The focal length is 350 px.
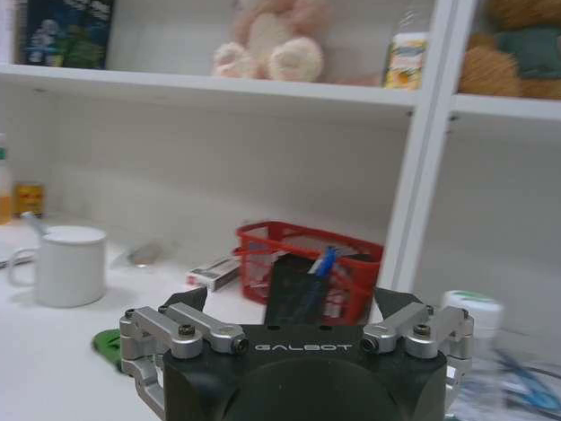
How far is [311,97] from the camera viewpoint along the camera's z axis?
46.0cm

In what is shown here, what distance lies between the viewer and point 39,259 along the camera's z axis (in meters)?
0.47

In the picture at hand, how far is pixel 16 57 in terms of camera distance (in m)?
0.75

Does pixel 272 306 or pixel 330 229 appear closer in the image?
pixel 272 306

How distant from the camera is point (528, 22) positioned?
0.49 metres

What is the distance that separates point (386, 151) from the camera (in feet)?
2.13

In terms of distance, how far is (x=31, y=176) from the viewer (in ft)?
3.12

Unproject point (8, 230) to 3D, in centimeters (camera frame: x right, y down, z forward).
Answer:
(-59.7, 4.3, 75.5)

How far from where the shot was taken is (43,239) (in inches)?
18.15

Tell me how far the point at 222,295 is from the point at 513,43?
0.58 metres

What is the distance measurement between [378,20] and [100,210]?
80.4cm

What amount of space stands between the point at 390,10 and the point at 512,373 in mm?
599

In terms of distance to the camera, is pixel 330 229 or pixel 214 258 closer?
pixel 330 229

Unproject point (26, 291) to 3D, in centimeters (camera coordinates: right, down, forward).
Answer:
(-36.7, 11.7, 49.7)

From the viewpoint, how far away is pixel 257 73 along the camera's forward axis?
1.843 feet

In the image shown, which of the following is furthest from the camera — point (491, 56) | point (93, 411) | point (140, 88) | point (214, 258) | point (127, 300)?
point (214, 258)

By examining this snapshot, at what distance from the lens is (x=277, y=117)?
717 mm

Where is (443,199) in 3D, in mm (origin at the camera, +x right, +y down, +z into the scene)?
(288, -19, 623)

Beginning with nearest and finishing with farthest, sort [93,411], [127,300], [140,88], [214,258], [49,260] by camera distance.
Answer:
1. [93,411]
2. [49,260]
3. [127,300]
4. [140,88]
5. [214,258]

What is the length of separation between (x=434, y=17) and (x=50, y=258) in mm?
560

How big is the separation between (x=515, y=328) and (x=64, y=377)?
0.66m

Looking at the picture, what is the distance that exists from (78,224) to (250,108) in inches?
22.32
